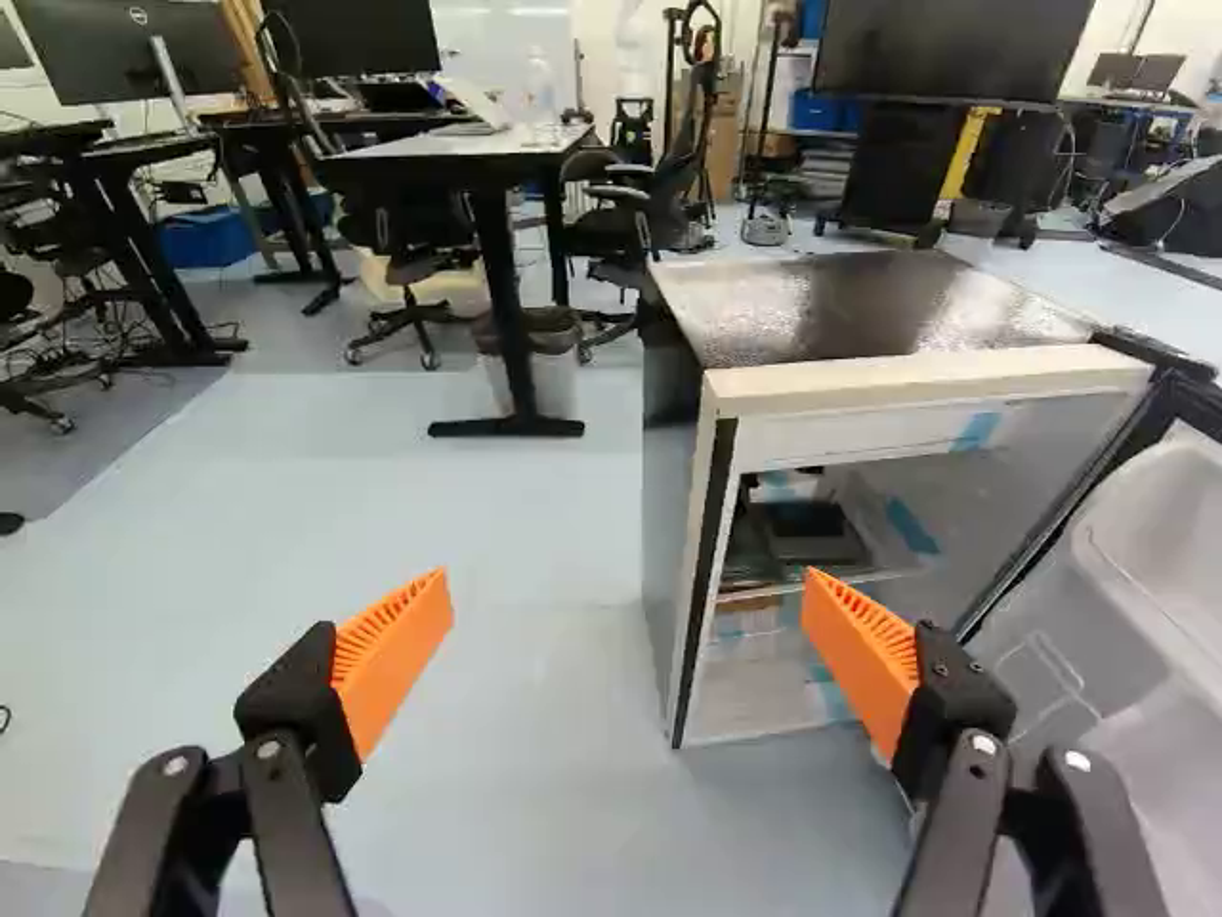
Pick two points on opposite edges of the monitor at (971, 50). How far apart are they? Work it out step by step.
True span ≈ 169.5 cm
Opposite edges: (820, 50), (1074, 50)
Span in the image = 1074 - 820 = 254 px
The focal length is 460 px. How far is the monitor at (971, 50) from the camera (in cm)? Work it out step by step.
Depth = focal length * true span / span in the image = 460 * 169.5 / 254 = 307.0 cm
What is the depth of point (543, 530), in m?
1.299
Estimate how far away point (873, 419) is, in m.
0.438
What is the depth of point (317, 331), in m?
2.448
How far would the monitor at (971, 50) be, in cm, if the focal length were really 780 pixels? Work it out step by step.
Depth = focal length * true span / span in the image = 780 * 169.5 / 254 = 520.5 cm
